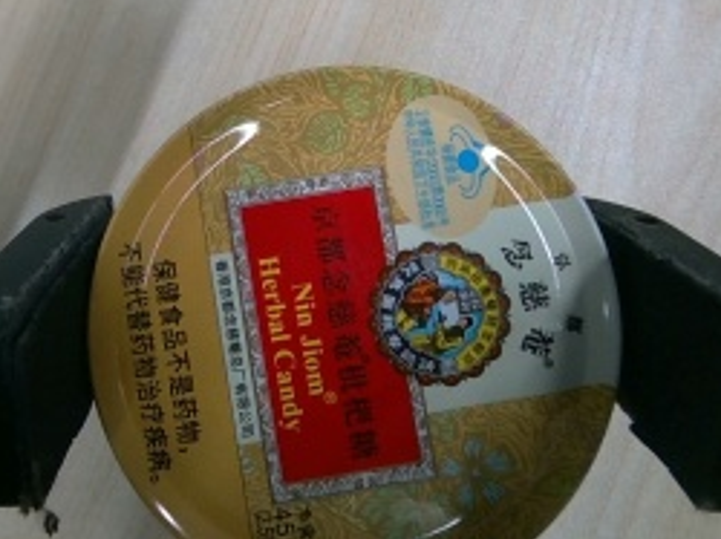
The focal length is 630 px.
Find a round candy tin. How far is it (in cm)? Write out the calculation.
Position in the image: (356, 330)
Edge pixels: (93, 302), (615, 302)
Span in the image = 615 - 93 = 522 px
True span ≈ 6.4 cm
Distance from the camera = focal length × true span / span in the image = 630 × 6.4 / 522 = 7.7 cm
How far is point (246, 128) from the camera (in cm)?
7.6
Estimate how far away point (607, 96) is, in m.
0.130
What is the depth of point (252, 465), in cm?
7.3
